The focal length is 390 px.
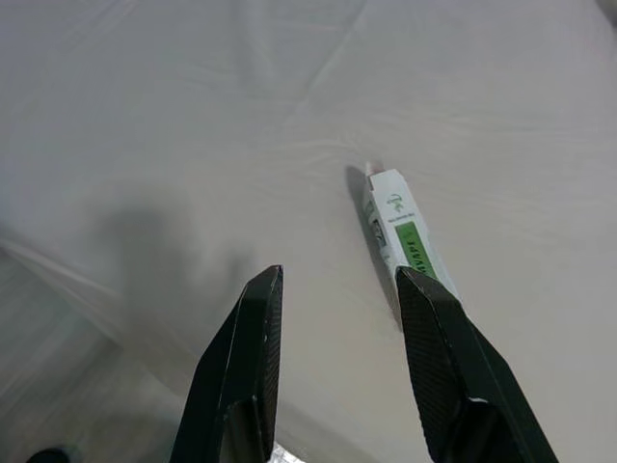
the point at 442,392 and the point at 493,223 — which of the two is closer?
the point at 442,392

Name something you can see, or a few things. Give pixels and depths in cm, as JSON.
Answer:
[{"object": "green label", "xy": [404, 236], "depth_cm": 30.0}]

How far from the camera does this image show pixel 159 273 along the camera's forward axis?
0.318 meters

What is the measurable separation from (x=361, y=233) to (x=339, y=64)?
210 millimetres

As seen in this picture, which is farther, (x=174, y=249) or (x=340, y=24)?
(x=340, y=24)

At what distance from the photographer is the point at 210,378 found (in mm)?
71

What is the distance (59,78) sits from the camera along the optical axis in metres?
0.396

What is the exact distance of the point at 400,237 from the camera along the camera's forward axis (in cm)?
30.0

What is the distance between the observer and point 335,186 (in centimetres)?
35.4

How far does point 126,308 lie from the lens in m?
0.327

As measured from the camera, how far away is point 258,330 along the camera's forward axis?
8.0cm

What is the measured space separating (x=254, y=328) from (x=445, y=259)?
27.6 cm

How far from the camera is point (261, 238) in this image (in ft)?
1.080

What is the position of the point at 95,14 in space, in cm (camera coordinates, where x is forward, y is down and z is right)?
(43.9, -24.1, -23.5)

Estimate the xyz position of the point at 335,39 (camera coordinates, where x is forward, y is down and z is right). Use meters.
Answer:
(0.451, -0.220, 0.032)

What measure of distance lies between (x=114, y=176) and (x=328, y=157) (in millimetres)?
193

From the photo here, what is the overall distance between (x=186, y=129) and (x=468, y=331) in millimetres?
352

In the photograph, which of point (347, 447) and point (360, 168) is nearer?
point (347, 447)
